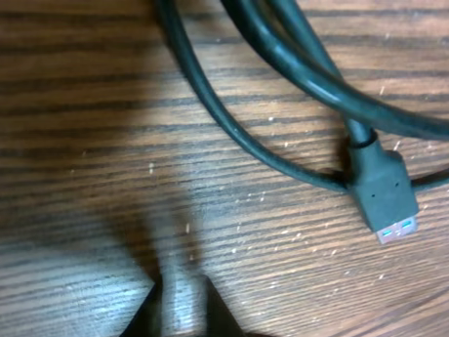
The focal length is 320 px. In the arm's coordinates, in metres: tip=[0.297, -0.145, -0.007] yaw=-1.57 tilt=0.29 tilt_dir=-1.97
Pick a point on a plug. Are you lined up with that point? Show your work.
Plug: pixel (379, 184)
Where the gripper would land: (181, 278)
Error right in the image ≈ 0.049 m
Error up in the image ≈ 0.036 m
Image right, in the arm's axes = (cos(yaw), sin(yaw)) = (cos(-1.57), sin(-1.57)) = (0.001, -1.000)
Image up, in the arm's axes = (-sin(yaw), cos(yaw)) = (1.000, 0.001)
Move = error right * image right + error up * image up = 0.049 * (0.001, -1.000) + 0.036 * (1.000, 0.001) = (0.036, -0.049) m
New position = tip + move = (0.297, -0.145) + (0.036, -0.049) = (0.333, -0.194) m
Length of the move = sqrt(0.036^2 + (-0.049)^2) = 0.061 m
Lined up (within 0.02 m)? 0.061 >= 0.02, so no
